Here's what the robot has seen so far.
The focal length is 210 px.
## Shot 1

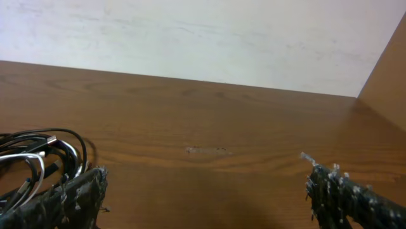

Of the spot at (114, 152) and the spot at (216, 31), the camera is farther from the spot at (216, 31).
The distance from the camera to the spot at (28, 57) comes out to 572 mm.
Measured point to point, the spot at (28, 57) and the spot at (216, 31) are 531 mm apart.
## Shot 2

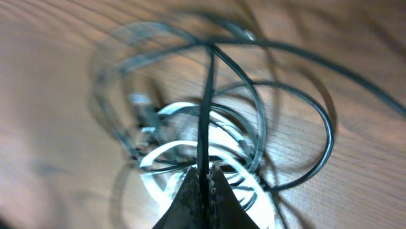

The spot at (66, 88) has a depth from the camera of 255 mm.
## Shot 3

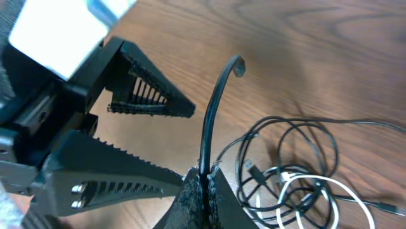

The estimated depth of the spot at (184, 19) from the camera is 515 mm.
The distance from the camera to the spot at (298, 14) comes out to 409 mm.
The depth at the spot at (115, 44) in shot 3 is 155 mm.
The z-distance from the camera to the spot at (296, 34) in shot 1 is 556 mm.
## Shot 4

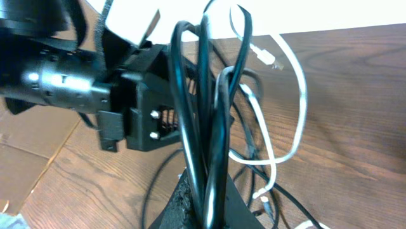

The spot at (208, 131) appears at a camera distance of 80 mm.
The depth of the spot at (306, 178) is 372 mm.
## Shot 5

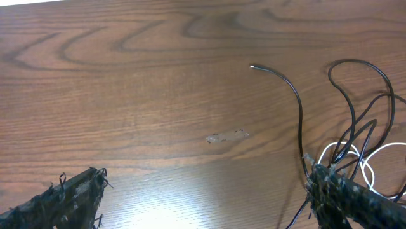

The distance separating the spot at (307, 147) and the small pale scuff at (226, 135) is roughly 160 mm.
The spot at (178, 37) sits 406 mm from the camera.
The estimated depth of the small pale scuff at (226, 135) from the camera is 395 mm.
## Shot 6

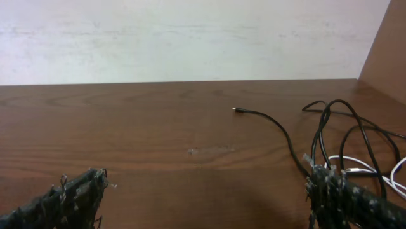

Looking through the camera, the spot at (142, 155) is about 352 mm away.
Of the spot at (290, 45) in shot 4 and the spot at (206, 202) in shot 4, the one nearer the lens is the spot at (206, 202) in shot 4.
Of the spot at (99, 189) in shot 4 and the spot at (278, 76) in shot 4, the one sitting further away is the spot at (99, 189) in shot 4.
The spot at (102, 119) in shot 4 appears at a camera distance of 148 mm.
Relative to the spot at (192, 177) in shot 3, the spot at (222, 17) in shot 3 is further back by 387 mm.
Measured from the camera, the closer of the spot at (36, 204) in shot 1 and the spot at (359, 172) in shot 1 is the spot at (36, 204) in shot 1.
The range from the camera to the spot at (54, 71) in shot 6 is 583 mm.
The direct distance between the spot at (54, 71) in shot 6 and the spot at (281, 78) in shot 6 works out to 670 mm.
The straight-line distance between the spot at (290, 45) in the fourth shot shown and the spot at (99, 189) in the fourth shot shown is 681 mm.
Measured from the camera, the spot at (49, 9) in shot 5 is 398 mm away.
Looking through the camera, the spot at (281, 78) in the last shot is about 634 mm away.
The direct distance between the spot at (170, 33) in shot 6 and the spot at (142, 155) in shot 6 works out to 346 mm.
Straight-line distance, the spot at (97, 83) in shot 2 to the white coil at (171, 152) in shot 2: 118 mm.
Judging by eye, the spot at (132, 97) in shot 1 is 491 mm from the camera.
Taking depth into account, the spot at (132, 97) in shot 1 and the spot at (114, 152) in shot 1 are 192 mm apart.
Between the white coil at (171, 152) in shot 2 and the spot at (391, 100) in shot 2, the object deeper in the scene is the white coil at (171, 152) in shot 2.
